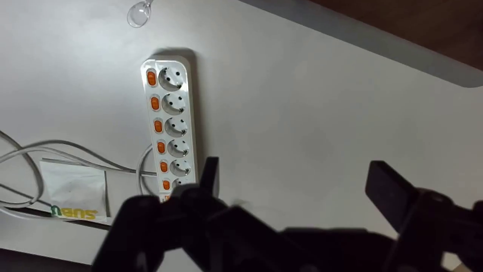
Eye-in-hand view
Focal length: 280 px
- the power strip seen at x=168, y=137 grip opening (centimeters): 7.6
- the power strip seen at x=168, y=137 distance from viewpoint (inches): 19.3
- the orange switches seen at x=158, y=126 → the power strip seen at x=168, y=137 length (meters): 0.026
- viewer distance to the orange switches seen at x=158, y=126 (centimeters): 47.8
